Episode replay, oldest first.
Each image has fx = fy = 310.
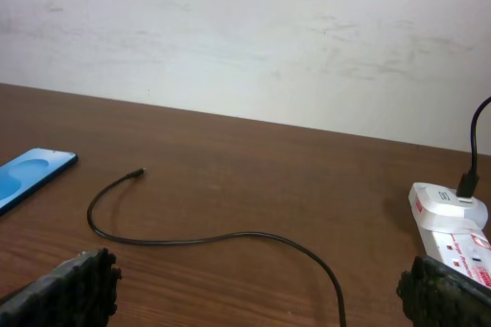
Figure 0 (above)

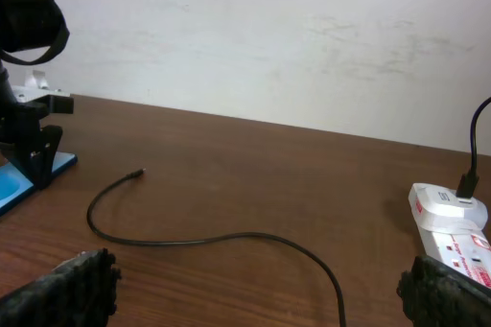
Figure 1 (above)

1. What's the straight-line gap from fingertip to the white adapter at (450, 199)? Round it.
32 cm
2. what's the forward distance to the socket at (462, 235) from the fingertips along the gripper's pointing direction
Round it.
20 cm
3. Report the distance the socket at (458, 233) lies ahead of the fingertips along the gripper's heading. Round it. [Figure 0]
20 cm
